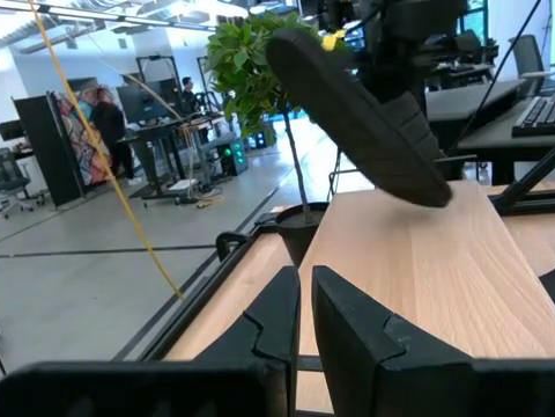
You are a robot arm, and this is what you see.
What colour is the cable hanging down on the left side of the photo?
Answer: The hanging cable is yellow.
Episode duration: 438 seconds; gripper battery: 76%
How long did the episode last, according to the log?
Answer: The episode lasted 438 seconds.
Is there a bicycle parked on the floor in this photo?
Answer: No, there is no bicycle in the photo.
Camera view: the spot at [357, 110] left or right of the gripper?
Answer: Right
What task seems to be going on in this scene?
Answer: Robot arms working at a wooden-topped table
